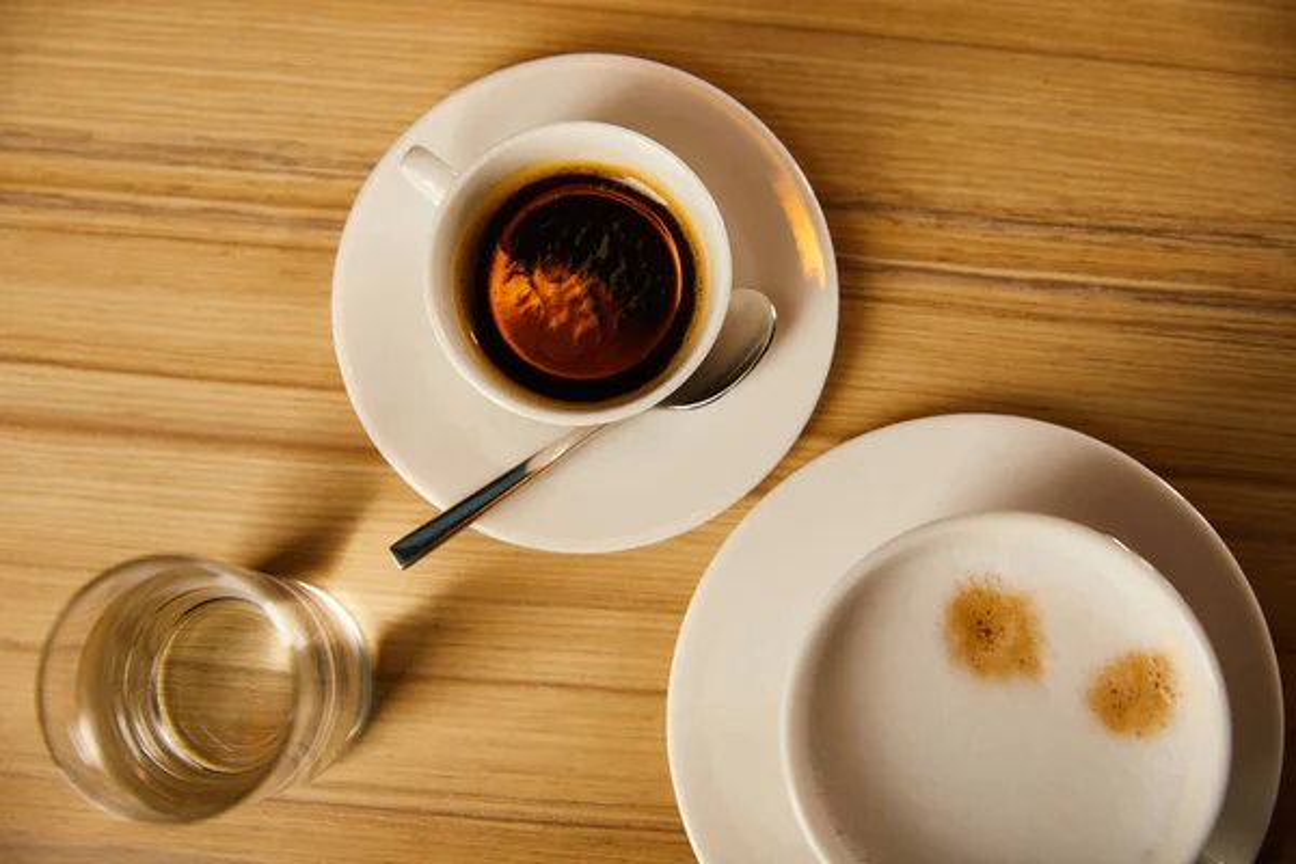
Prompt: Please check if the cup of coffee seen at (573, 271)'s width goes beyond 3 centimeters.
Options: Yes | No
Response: Yes

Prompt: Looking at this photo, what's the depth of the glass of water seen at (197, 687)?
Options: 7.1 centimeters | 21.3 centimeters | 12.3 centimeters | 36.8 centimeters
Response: 36.8 centimeters

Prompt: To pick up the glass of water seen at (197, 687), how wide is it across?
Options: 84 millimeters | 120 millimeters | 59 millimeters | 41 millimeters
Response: 59 millimeters

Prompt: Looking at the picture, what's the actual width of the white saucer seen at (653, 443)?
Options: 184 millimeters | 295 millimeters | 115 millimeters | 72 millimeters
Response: 115 millimeters

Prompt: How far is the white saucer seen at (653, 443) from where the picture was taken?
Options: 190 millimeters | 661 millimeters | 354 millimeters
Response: 354 millimeters

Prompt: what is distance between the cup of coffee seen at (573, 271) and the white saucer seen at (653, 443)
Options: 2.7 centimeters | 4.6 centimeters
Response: 4.6 centimeters

